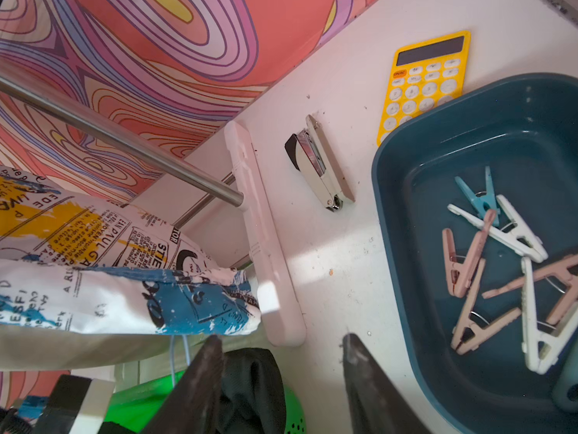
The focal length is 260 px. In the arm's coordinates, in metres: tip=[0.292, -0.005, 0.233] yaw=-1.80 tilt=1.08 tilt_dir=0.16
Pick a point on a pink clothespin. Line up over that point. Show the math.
Pink clothespin: at (458, 270)
Spot straight below the gripper: (410, 351)
Offset right in the image: about 0.059 m
Offset up in the image: about 0.061 m
Image right, in the arm's axes = (cos(yaw), sin(yaw)) = (cos(-1.80), sin(-1.80)) = (-0.227, -0.974)
Image up, in the arm's axes = (-sin(yaw), cos(yaw)) = (0.974, -0.227)
Move = offset right * image right + offset up * image up = 0.059 * (-0.227, -0.974) + 0.061 * (0.974, -0.227) = (0.046, -0.071) m
New position = tip + move = (0.292, -0.005) + (0.046, -0.071) = (0.338, -0.076) m
Distance to move = sqrt(0.046^2 + (-0.071)^2) = 0.085 m
Already lined up (within 0.02 m)? 0.085 >= 0.02, so no
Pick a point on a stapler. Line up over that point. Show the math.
Stapler: at (306, 146)
Spot straight below the gripper: (410, 351)
Offset right in the image: about -0.088 m
Offset up in the image: about 0.257 m
Image right, in the arm's axes = (cos(yaw), sin(yaw)) = (cos(-1.80), sin(-1.80)) = (-0.227, -0.974)
Image up, in the arm's axes = (-sin(yaw), cos(yaw)) = (0.974, -0.227)
Move = offset right * image right + offset up * image up = -0.088 * (-0.227, -0.974) + 0.257 * (0.974, -0.227) = (0.270, 0.027) m
New position = tip + move = (0.292, -0.005) + (0.270, 0.027) = (0.562, 0.022) m
Distance to move = sqrt(0.270^2 + 0.027^2) = 0.271 m
Already lined up (within 0.02 m)? 0.271 >= 0.02, so no
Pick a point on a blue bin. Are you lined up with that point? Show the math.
Blue bin: at (577, 173)
Spot straight below the gripper: (410, 351)
Offset right in the image: about 0.161 m
Offset up in the image: about 0.124 m
Image right, in the arm's axes = (cos(yaw), sin(yaw)) = (cos(-1.80), sin(-1.80)) = (-0.227, -0.974)
Image up, in the arm's axes = (-sin(yaw), cos(yaw)) = (0.974, -0.227)
Move = offset right * image right + offset up * image up = 0.161 * (-0.227, -0.974) + 0.124 * (0.974, -0.227) = (0.084, -0.185) m
New position = tip + move = (0.292, -0.005) + (0.084, -0.185) = (0.376, -0.190) m
Distance to move = sqrt(0.084^2 + (-0.185)^2) = 0.203 m
Lined up (within 0.02 m)? 0.203 >= 0.02, so no
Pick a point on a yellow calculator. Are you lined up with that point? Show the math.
Yellow calculator: at (427, 72)
Spot straight below the gripper: (410, 351)
Offset right in the image: about 0.088 m
Offset up in the image: about 0.288 m
Image right, in the arm's axes = (cos(yaw), sin(yaw)) = (cos(-1.80), sin(-1.80)) = (-0.227, -0.974)
Image up, in the arm's axes = (-sin(yaw), cos(yaw)) = (0.974, -0.227)
Move = offset right * image right + offset up * image up = 0.088 * (-0.227, -0.974) + 0.288 * (0.974, -0.227) = (0.261, -0.151) m
New position = tip + move = (0.292, -0.005) + (0.261, -0.151) = (0.553, -0.156) m
Distance to move = sqrt(0.261^2 + (-0.151)^2) = 0.302 m
Lined up (within 0.02 m)? 0.302 >= 0.02, so no
